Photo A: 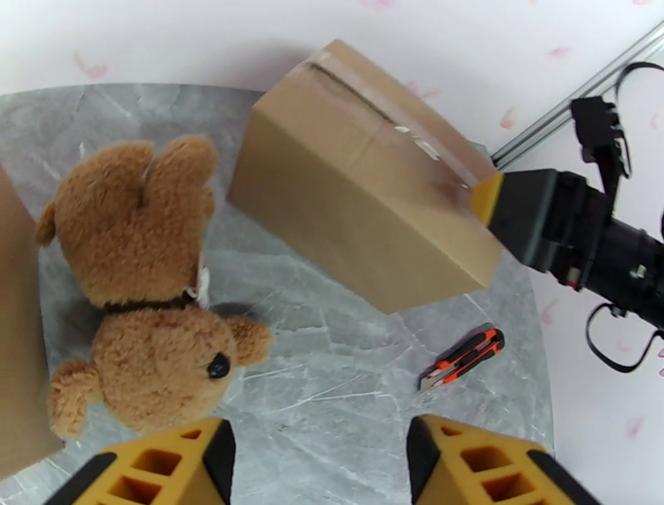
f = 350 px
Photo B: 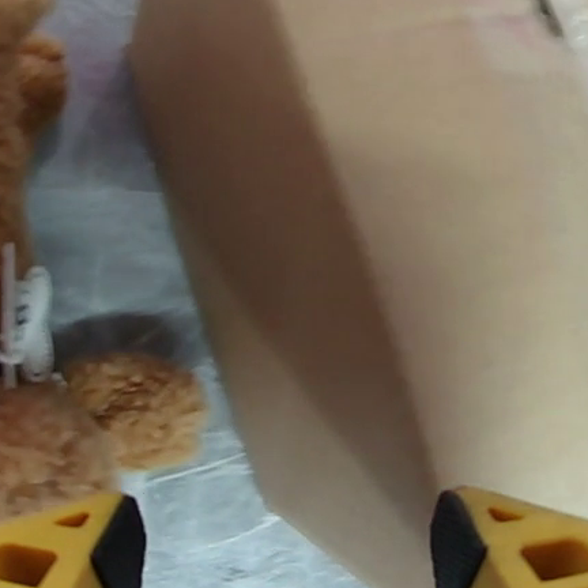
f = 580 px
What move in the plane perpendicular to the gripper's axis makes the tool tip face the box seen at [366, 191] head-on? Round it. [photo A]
I'd say 0.03 m right and 0.01 m up.
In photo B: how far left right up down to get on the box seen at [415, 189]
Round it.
Move the gripper 0.02 m right and 0.04 m up.
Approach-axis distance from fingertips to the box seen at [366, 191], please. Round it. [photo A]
About 0.18 m, forward only.
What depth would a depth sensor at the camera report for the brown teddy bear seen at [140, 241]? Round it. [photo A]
Close to 0.22 m.
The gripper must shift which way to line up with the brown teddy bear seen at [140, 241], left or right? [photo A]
My answer: left.
